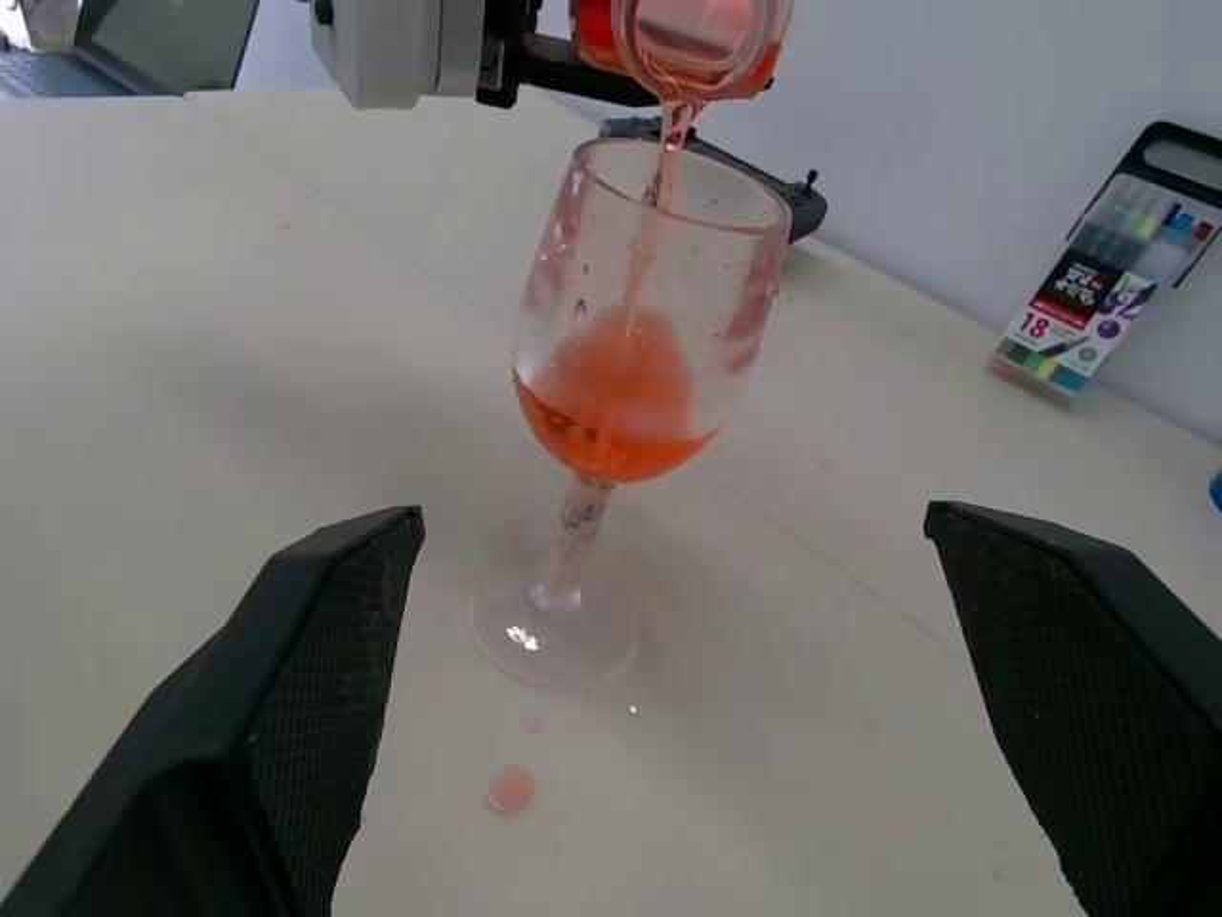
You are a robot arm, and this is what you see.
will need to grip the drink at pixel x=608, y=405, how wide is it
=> 4.8 cm
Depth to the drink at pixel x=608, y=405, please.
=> 20.4 cm
